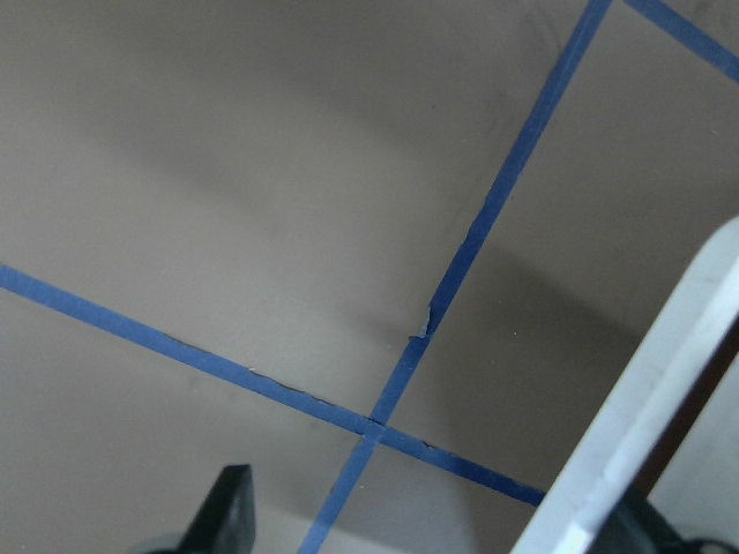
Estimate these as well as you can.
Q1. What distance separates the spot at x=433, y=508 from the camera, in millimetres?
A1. 292 millimetres.

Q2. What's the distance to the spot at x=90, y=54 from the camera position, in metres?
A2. 0.222 metres.

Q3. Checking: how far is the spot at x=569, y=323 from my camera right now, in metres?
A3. 0.281 metres.

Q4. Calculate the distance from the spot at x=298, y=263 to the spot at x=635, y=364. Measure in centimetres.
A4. 15.9 centimetres.

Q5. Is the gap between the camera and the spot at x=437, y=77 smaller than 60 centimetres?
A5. Yes.

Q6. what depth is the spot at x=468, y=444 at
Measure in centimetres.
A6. 28.7 centimetres.

